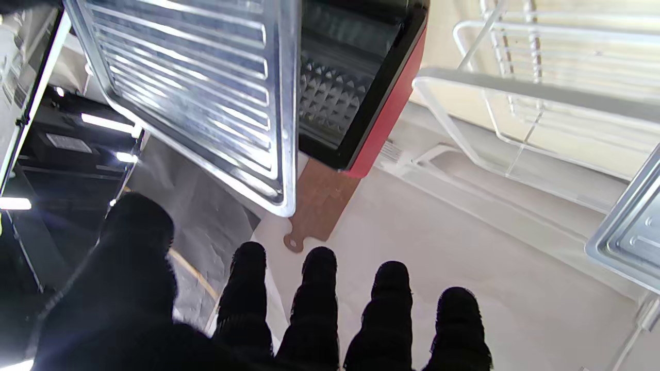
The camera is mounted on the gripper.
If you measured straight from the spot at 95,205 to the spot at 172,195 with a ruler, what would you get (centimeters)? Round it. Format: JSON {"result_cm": 345}
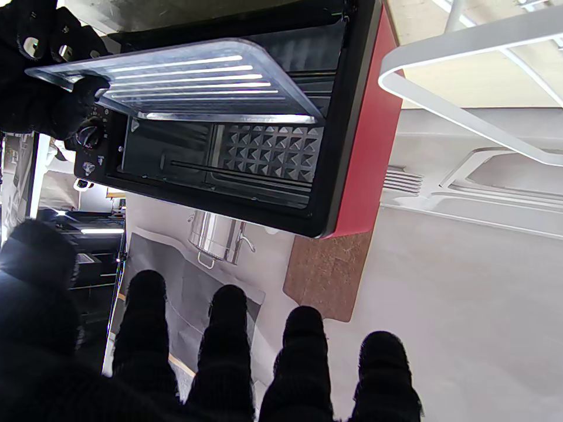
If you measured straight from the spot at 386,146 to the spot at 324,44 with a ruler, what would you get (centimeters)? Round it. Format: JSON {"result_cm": 13}
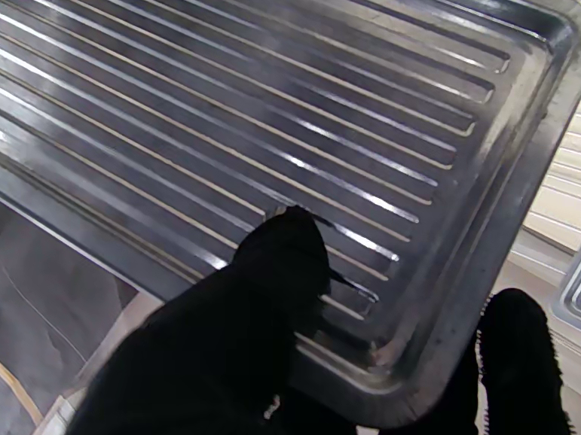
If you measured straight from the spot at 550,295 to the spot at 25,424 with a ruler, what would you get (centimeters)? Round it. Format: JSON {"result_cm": 95}
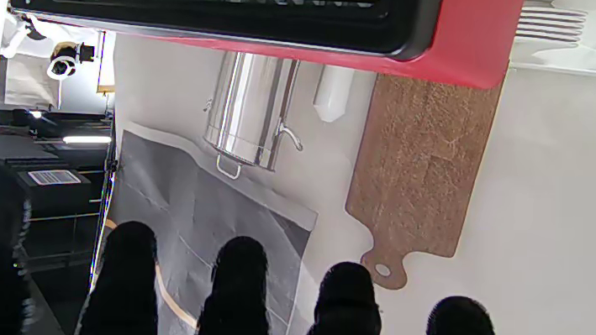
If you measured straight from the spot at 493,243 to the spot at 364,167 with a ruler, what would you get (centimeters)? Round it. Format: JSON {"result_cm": 16}
